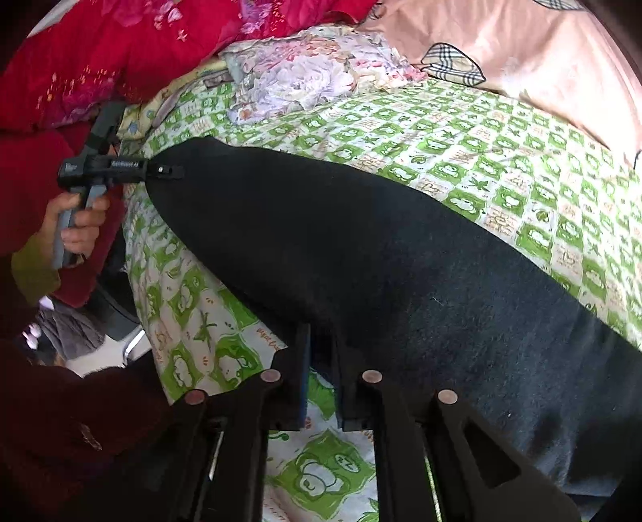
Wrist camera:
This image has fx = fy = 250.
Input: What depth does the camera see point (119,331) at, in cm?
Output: Point (119,331) sits about 59.4 centimeters away.
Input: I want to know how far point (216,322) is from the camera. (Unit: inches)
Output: About 6.0 inches from the camera.
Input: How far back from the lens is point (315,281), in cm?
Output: Somewhere near 14.2 centimeters.
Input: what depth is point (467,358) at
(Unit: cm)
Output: Close to 10.2 centimeters.
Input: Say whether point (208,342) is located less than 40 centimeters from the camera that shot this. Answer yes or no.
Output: Yes.
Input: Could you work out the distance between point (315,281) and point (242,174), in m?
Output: It comes to 0.149 meters.
